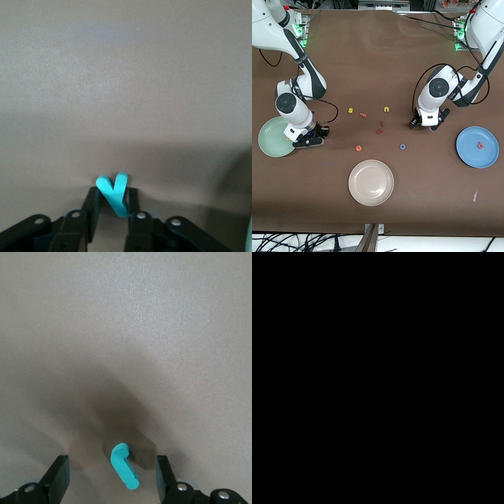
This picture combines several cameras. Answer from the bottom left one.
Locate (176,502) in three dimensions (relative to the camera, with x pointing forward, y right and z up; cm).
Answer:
(9.8, 2.3, -5.7)

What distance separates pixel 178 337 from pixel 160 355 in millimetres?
17

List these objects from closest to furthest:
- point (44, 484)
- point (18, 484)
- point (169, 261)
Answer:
point (44, 484) → point (169, 261) → point (18, 484)

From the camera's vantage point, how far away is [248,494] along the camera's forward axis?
6.40 inches

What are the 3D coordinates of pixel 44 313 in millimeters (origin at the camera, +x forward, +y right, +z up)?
(140, -53, 42)

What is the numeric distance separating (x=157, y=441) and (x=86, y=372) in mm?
70

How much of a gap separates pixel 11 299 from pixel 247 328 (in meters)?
0.155

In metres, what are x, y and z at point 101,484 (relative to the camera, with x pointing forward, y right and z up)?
(0.159, -0.018, -0.080)

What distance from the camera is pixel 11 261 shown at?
135 millimetres

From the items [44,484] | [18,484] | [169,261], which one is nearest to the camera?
[44,484]

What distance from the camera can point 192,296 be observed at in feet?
0.461

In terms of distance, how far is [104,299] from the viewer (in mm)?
140

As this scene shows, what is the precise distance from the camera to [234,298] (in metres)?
0.141

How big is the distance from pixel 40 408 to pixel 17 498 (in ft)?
0.198

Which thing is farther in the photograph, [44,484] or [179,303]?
[179,303]

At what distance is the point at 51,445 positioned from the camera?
154mm

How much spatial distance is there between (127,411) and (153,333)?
5.6 cm

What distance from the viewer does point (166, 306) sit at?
14.1 cm

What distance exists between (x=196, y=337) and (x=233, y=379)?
0.040 metres

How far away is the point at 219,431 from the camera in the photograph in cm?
15.5

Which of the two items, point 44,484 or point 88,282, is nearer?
point 44,484

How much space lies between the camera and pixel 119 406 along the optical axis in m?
0.151
